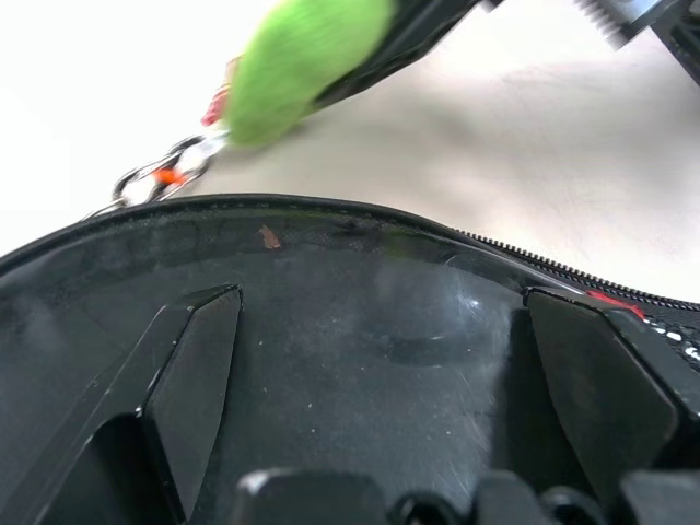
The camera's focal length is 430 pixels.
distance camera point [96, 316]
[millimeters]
About 105 mm.
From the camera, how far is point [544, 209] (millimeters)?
Estimated at 154 mm.
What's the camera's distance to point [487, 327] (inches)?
Point [487, 327] sits about 4.1 in away.
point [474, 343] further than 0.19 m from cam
no
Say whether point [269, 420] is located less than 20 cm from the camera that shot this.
yes
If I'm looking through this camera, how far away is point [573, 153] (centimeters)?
The camera is 17.3 cm from point [573, 153].
